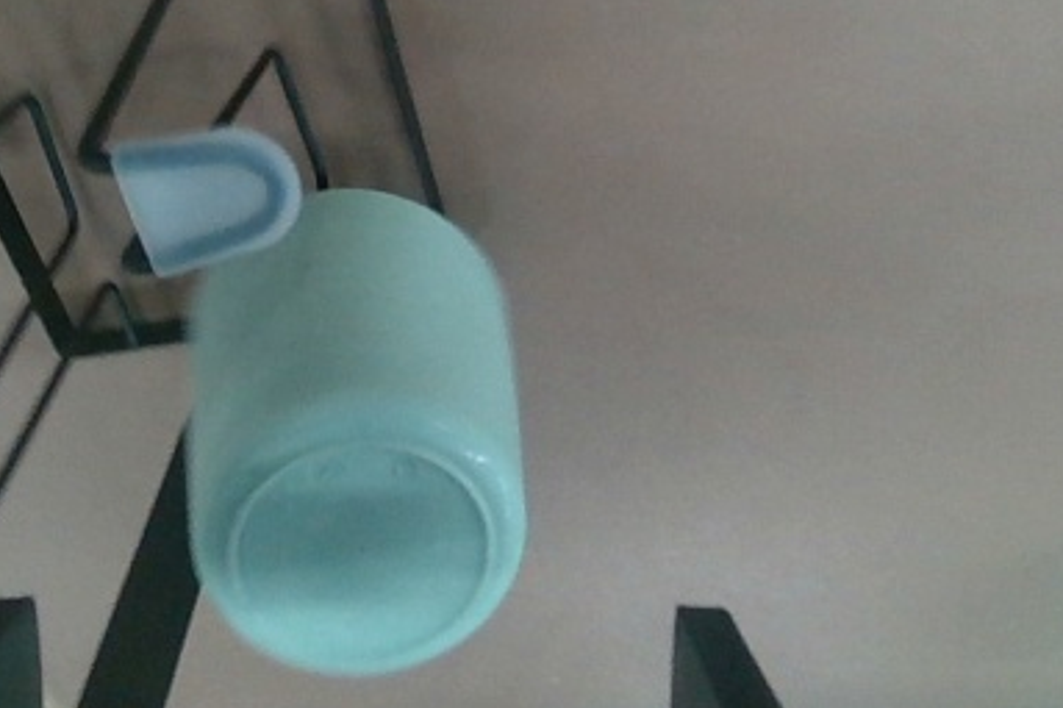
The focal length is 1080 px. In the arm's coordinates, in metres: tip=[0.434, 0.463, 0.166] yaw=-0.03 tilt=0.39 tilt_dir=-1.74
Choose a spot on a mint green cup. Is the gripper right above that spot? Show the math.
Mint green cup: at (359, 523)
Where the gripper would land: (389, 449)
Error right in the image ≈ -0.007 m
Error up in the image ≈ -0.016 m
Image right, in the arm's axes = (cos(yaw), sin(yaw)) = (cos(-0.03), sin(-0.03)) = (1.000, -0.030)
Image up, in the arm's axes = (-sin(yaw), cos(yaw)) = (0.030, 1.000)
Move = error right · image right + error up · image up = -0.007 · (1.000, -0.030) + (-0.016) · (0.030, 1.000) = (-0.007, -0.016) m
New position = tip + move = (0.434, 0.463) + (-0.007, -0.016) = (0.427, 0.447) m
Distance to move = √((-0.007)² + (-0.016)²) = 0.017 m
Lined up (within 0.02 m)? 0.017 < 0.02, so yes
